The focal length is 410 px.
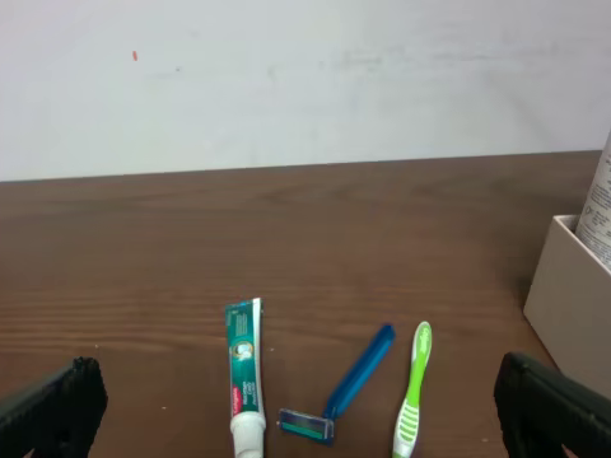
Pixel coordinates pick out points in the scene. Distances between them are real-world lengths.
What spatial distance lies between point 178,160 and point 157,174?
4.2 centimetres

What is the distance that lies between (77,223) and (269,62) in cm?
31.7

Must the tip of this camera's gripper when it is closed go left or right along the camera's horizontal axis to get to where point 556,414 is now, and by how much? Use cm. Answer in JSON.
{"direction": "right", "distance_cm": 5.0}

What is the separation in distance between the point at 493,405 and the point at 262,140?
0.443 metres

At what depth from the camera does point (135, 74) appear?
0.535 meters

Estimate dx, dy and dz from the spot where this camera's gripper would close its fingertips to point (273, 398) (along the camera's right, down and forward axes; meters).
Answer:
(-0.018, 0.083, 0.187)

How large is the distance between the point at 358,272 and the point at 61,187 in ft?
1.515

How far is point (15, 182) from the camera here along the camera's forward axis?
61.3cm

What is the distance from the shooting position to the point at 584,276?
0.258 metres

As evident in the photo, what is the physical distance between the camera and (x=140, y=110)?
562 millimetres

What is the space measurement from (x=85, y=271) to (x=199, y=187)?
202mm

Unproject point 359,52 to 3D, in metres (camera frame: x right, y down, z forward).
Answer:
(0.069, -0.227, 0.534)

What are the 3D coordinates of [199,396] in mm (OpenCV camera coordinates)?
(-75, 117, 285)

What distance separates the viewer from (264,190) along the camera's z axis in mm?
555

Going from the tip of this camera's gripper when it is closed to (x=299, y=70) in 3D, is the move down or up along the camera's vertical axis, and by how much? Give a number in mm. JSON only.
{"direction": "up", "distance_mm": 242}

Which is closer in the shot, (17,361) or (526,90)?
(17,361)

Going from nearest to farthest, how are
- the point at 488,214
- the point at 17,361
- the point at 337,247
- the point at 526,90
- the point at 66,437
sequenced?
the point at 66,437, the point at 17,361, the point at 337,247, the point at 488,214, the point at 526,90

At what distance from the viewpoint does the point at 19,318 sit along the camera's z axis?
35.7 centimetres

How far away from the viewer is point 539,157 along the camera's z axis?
613 mm

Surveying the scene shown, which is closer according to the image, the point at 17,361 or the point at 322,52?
the point at 17,361

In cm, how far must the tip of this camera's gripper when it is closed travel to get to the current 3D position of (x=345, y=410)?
20.0

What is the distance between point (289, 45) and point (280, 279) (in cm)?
31.1

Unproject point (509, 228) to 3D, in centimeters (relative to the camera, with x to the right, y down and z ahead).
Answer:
(22.1, -0.1, 45.6)

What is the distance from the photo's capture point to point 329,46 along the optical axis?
0.529 metres

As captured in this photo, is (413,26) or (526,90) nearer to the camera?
(413,26)

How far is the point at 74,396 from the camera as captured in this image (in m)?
0.080

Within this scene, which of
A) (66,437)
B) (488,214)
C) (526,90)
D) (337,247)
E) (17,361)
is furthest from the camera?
(526,90)
